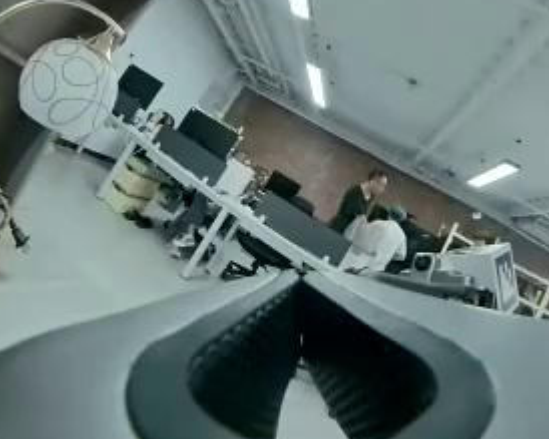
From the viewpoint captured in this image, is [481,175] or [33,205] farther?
[481,175]

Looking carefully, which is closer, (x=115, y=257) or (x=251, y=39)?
(x=115, y=257)

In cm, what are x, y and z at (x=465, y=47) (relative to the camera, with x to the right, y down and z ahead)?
(163.3, -137.5, 196.1)

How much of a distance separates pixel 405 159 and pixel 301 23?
2.83 m

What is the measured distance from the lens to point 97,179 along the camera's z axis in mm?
3427

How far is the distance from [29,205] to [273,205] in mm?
1885

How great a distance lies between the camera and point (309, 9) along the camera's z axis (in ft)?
6.78

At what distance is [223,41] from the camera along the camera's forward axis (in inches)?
177.59

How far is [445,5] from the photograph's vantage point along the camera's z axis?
1.67 metres

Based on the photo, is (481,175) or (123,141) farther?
(123,141)

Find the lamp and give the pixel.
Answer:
(71, 83)

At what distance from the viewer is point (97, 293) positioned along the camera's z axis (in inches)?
70.58

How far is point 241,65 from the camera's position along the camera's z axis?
472.3cm

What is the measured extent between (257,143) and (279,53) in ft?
5.15

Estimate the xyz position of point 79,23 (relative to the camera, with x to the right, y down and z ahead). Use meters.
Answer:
(-0.446, -0.395, 0.513)

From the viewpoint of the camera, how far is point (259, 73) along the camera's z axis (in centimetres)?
467.0

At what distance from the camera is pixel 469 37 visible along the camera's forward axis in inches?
71.97

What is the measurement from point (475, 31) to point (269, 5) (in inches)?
96.64
